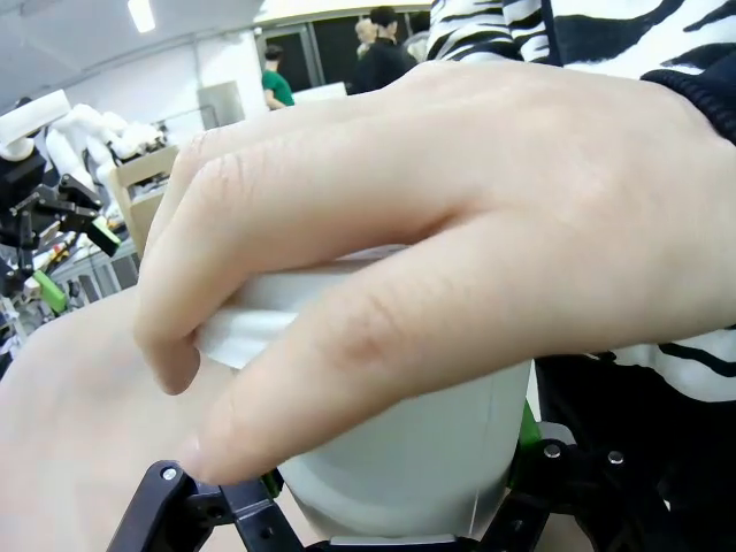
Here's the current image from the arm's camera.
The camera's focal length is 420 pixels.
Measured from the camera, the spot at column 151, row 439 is 324 mm away.
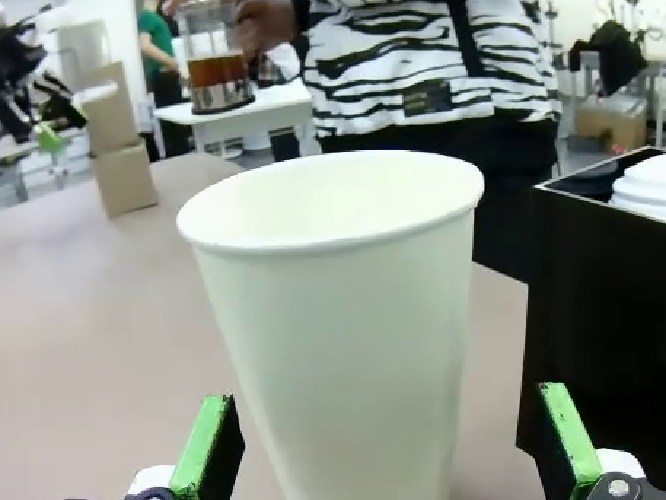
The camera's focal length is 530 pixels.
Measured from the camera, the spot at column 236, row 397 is 324 mm away.
